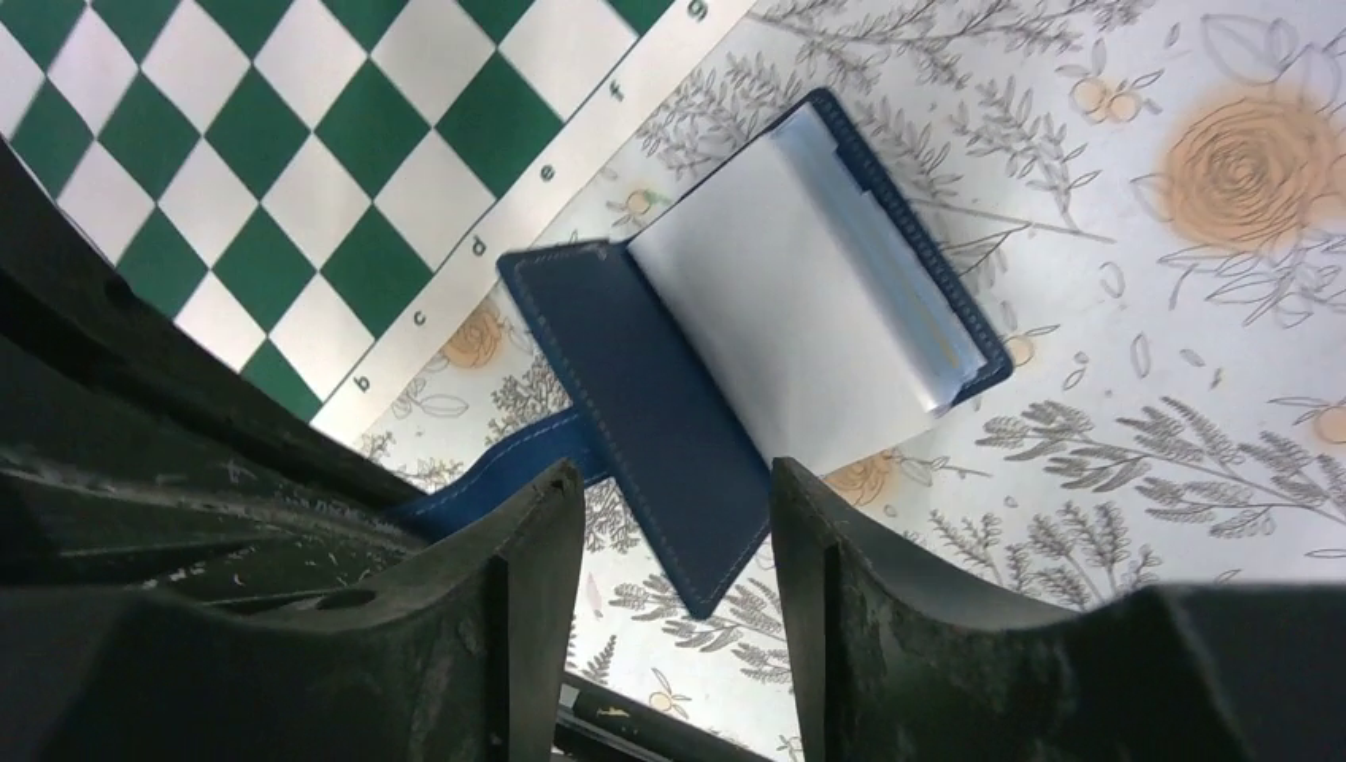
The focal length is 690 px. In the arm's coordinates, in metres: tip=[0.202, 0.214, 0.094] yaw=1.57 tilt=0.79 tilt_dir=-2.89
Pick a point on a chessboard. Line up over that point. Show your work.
Chessboard: pixel (300, 154)
Spot straight below the gripper: (722, 431)
Error right in the picture ~ -0.171 m
Error up in the picture ~ 0.095 m
Picture right, in the arm's axes = (cos(yaw), sin(yaw)) = (cos(1.57), sin(1.57)) = (0.001, 1.000)
Picture up, in the arm's axes = (-sin(yaw), cos(yaw)) = (-1.000, 0.001)
Move = error right * picture right + error up * picture up = -0.171 * (0.001, 1.000) + 0.095 * (-1.000, 0.001) = (-0.095, -0.171) m
Target = tip + move = (0.202, 0.214) + (-0.095, -0.171) = (0.107, 0.043) m
Length of the move = sqrt((-0.095)**2 + (-0.171)**2) = 0.196 m
Lined up already (within 0.02 m)? 0.196 >= 0.02, so no
